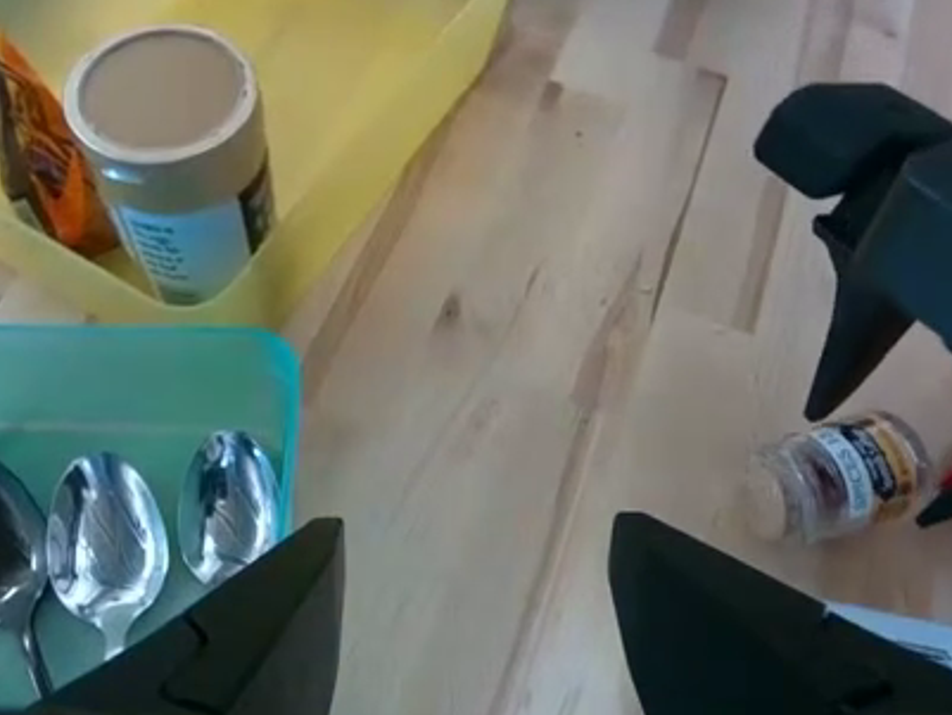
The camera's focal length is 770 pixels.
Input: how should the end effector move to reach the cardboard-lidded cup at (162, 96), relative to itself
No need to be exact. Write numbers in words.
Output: nine centimetres to the left, seven centimetres up, fifteen centimetres forward
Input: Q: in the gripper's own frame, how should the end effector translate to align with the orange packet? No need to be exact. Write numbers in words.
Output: fifteen centimetres to the left, four centimetres up
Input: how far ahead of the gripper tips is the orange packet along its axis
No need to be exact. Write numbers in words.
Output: twenty centimetres
